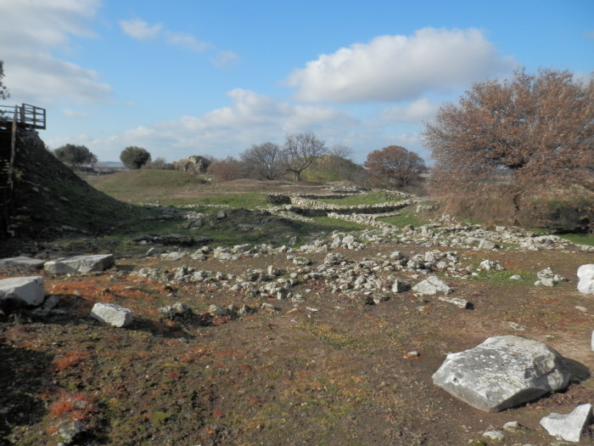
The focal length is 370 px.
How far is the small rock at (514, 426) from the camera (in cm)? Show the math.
Endpoints: (502, 426), (523, 426)
Actual size: about 28.3 cm
Size in the image = 523 - 502 = 21 px
Depth = focal length * actual size / size in the image = 370 * 28.3 / 21 = 498.6 cm
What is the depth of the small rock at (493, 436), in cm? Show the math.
Endpoints: (482, 434), (504, 436)
Actual size: about 29.1 cm
Size in the image = sqrt((504 - 482)^2 + (436 - 434)^2) = 22 px
Depth = focal length * actual size / size in the image = 370 * 29.1 / 22 = 489.4 cm
